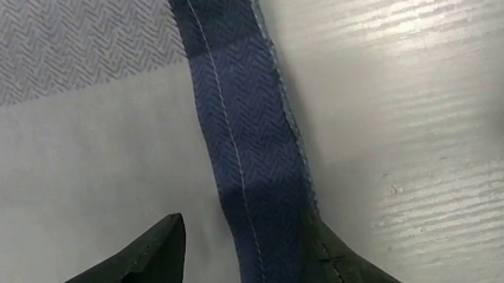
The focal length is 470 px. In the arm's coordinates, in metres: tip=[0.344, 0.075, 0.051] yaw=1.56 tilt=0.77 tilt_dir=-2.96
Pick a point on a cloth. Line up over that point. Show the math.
Cloth: at (79, 88)
Going straight down, the gripper lands at: (252, 211)
Offset right in the picture ~ -0.061 m
Offset up in the picture ~ 0.044 m
Picture right, in the arm's axes = (cos(yaw), sin(yaw)) = (cos(1.56), sin(1.56)) = (0.011, 1.000)
Picture up, in the arm's axes = (-sin(yaw), cos(yaw)) = (-1.000, 0.011)
Move = offset right * picture right + offset up * picture up = -0.061 * (0.011, 1.000) + 0.044 * (-1.000, 0.011) = (-0.045, -0.061) m
Goal = tip + move = (0.344, 0.075) + (-0.045, -0.061) = (0.299, 0.014) m
Distance to move = sqrt((-0.045)**2 + (-0.061)**2) = 0.076 m
Already lined up (within 0.02 m)? 0.076 >= 0.02, so no
